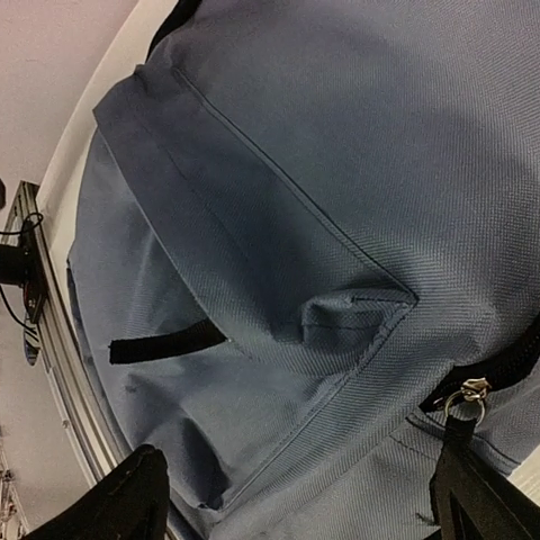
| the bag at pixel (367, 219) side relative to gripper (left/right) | right |
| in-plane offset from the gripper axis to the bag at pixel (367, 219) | 2.2 cm right, 3.8 cm up |
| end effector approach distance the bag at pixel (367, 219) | 8.4 cm |
